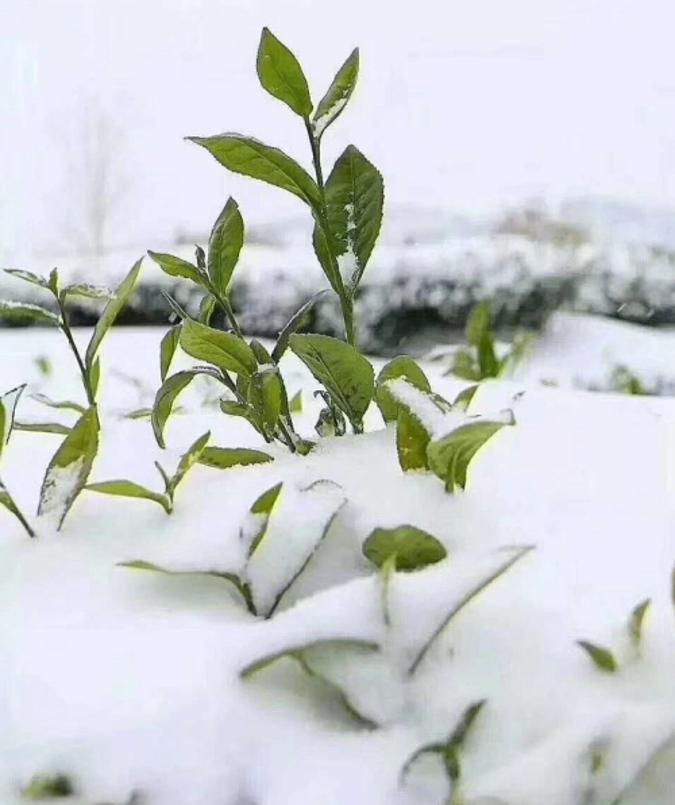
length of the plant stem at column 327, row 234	7.7 cm
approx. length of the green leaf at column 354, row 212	4.7 cm
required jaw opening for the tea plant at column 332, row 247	6.7 cm
